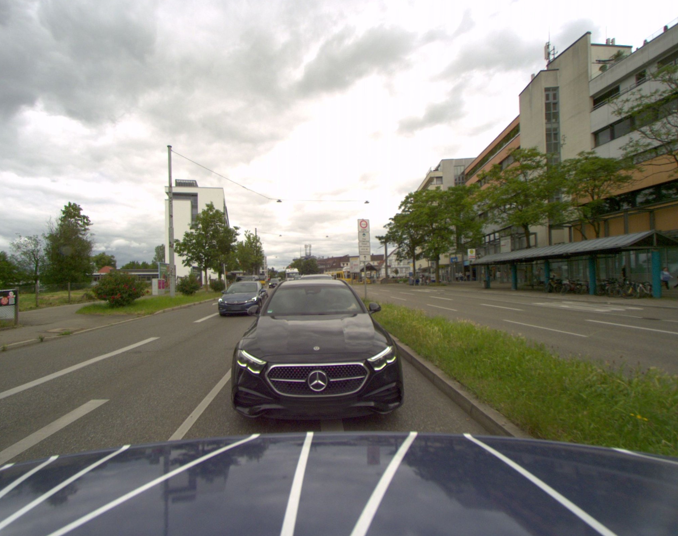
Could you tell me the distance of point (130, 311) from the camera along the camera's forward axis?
13816 mm

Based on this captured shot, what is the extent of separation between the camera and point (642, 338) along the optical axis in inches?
358

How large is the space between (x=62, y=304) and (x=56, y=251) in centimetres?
3577

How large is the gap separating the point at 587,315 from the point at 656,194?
21.1 metres

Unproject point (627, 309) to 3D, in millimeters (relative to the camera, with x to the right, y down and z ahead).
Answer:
(13532, 2002, 15868)

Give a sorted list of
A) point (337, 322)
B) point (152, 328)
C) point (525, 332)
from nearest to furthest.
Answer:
point (337, 322), point (525, 332), point (152, 328)

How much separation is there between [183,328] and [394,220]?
39067 millimetres

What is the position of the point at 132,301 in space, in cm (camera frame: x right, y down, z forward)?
(-1064, 172, 1468)

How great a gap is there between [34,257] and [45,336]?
47.8 m

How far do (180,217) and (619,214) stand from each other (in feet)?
248

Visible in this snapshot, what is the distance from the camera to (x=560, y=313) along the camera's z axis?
1492cm

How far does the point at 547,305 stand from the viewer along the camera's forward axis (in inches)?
725

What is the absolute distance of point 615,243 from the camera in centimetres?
1944

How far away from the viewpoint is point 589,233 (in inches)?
1267

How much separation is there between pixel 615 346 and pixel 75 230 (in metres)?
68.3

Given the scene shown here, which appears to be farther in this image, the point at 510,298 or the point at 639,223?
the point at 639,223

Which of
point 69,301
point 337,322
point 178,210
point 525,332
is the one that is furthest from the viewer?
point 178,210

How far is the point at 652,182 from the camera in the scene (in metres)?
27.3

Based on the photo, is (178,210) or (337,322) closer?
(337,322)

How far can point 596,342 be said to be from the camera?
8.21 m

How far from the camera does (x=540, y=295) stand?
2341cm

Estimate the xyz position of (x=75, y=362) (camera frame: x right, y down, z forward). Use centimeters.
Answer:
(-566, 203, 596)

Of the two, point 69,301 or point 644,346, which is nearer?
point 644,346
